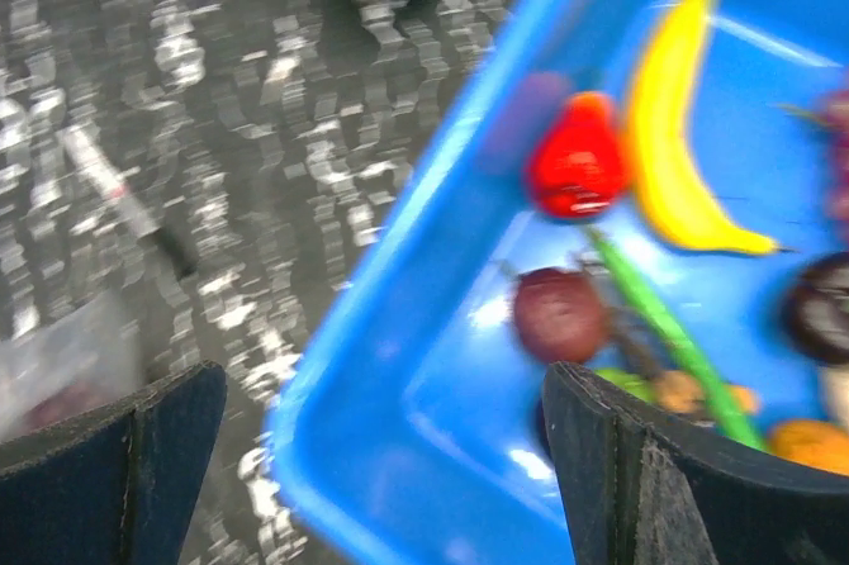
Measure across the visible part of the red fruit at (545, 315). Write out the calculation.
Physical size ≈ 5.1 cm
Edge pixels: (513, 315), (606, 315)
Size in the image = 606 − 513 = 93 px
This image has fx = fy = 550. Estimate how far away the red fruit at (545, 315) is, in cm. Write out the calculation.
Distance from the camera = focal length × physical size ÷ size in the image = 550 × 5.1 ÷ 93 = 30.2 cm
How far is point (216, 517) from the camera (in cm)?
41.1
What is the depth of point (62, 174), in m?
0.447
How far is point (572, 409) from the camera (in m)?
0.127
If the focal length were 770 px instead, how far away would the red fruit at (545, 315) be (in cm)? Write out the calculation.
Distance from the camera = focal length × physical size ÷ size in the image = 770 × 5.1 ÷ 93 = 42.2 cm
